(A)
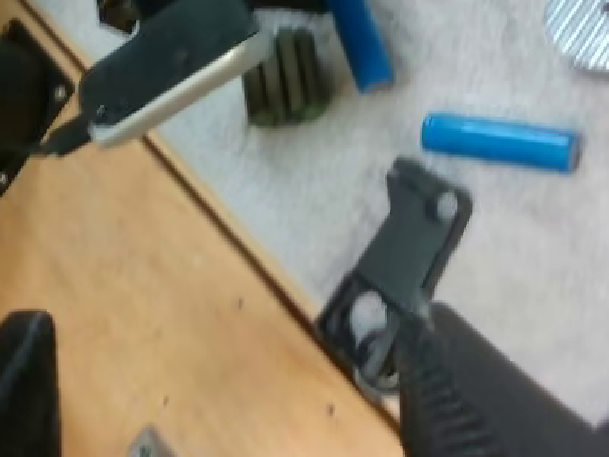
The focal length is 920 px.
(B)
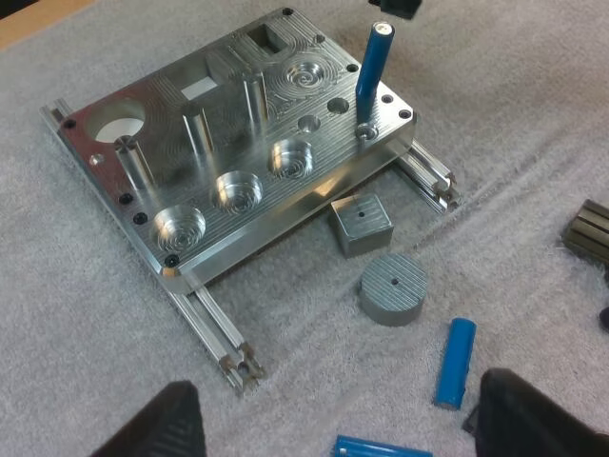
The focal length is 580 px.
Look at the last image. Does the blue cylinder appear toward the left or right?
right
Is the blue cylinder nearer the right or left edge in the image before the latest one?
right
